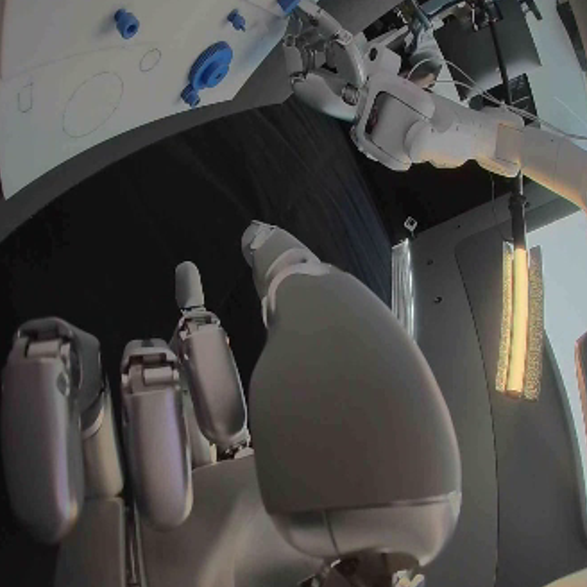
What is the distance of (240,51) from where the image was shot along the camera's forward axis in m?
0.271

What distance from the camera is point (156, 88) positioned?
0.205 meters

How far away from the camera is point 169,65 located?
0.620 feet

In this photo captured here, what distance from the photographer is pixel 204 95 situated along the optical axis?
31.8 cm

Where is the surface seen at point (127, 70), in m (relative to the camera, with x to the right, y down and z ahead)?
(-0.139, -0.166, 0.150)

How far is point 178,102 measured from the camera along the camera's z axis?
0.266 meters

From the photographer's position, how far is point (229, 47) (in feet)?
0.763

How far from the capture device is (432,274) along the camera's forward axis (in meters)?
2.552

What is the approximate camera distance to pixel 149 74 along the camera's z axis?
6.97 inches

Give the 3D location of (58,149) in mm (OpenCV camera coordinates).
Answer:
(-210, -115, 140)

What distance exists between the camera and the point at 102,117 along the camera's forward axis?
0.168 m
